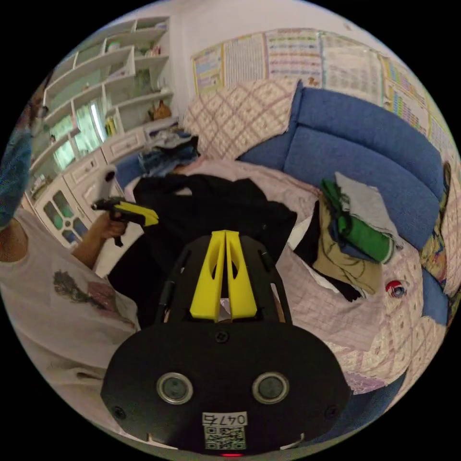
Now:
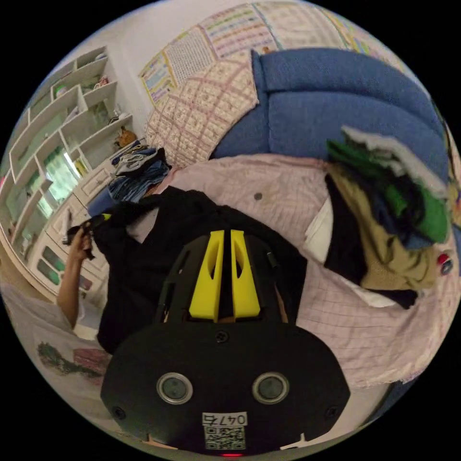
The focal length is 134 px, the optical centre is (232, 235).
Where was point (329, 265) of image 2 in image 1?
[296, 251]
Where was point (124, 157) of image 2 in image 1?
[163, 133]
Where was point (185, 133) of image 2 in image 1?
[222, 132]
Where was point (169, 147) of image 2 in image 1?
[204, 137]
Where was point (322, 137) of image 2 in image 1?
[324, 173]
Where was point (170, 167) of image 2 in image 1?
[199, 154]
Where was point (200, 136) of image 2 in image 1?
[233, 139]
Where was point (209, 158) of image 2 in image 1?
[235, 159]
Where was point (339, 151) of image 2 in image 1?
[326, 188]
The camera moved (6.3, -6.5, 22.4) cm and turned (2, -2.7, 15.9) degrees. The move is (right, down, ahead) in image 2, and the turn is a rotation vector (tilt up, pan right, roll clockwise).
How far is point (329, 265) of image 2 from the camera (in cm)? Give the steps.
Match in image 1: (296, 251)
Lens distortion: too large to triangulate
Estimated depth ≈ 26.0 cm
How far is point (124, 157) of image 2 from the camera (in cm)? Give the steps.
Match in image 1: (163, 133)
Lens distortion: too large to triangulate
Estimated depth ≈ 77.4 cm
